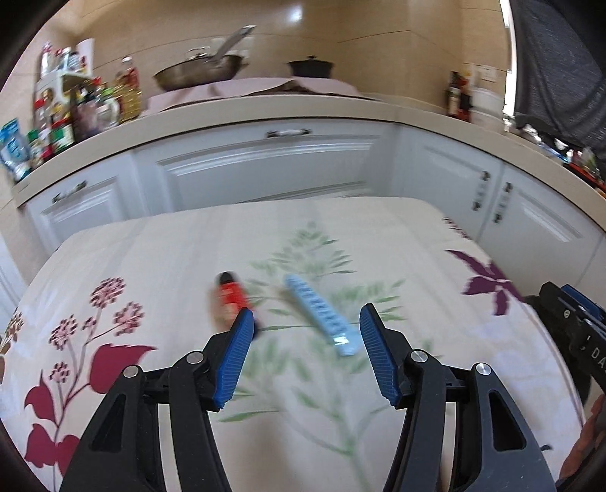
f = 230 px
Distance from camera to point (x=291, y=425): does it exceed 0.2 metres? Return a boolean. false
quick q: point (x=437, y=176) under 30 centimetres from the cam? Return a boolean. false
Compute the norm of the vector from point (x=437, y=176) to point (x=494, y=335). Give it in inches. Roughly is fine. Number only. 23
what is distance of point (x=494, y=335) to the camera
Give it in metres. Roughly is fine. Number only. 0.16
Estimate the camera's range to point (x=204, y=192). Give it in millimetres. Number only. 534
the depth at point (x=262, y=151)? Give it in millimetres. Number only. 545
